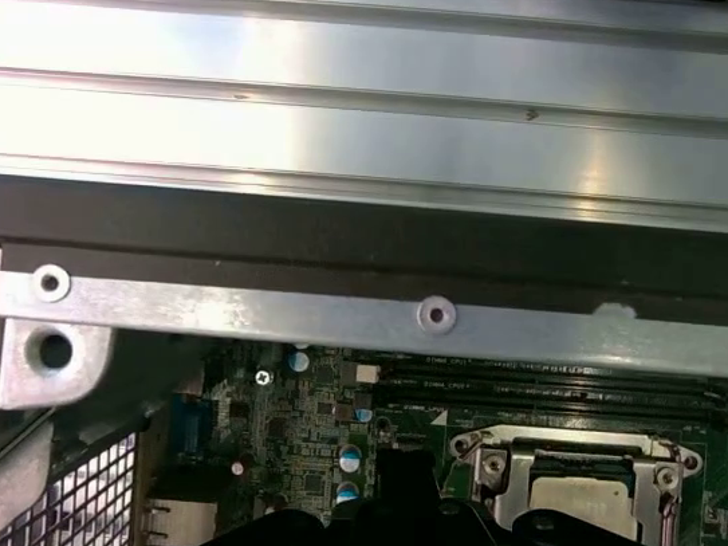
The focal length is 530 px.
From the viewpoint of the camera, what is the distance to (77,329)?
0.070 meters

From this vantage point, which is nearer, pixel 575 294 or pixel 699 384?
pixel 575 294

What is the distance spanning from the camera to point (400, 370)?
0.699ft

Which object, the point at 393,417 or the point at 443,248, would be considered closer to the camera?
the point at 443,248

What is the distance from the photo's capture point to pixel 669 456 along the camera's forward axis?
0.213 meters

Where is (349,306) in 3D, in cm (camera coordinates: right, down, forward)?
(-0.2, 0.4, 6.8)

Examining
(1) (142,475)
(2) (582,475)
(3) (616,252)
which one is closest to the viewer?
(3) (616,252)

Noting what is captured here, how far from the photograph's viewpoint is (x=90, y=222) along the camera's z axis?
0.222ft

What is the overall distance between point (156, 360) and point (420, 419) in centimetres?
12.1

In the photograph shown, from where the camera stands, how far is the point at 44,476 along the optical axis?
8.5cm

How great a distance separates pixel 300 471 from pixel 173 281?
167 millimetres

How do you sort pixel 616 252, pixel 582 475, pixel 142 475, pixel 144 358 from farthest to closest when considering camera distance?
pixel 582 475 → pixel 142 475 → pixel 144 358 → pixel 616 252

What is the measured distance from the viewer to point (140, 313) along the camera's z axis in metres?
0.069

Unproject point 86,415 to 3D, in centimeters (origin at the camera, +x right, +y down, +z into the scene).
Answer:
(-5.2, 2.7, 10.0)

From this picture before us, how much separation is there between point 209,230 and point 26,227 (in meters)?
0.024

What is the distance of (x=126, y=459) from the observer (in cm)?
17.5

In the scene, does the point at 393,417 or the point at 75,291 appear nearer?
the point at 75,291

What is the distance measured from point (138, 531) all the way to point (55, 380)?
141mm

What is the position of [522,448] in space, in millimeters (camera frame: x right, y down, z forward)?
(63, 69, 210)

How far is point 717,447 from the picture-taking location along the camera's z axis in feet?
0.705

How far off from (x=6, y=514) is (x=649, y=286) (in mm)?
101

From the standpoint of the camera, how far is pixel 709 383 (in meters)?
0.212

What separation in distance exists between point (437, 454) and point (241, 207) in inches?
6.89
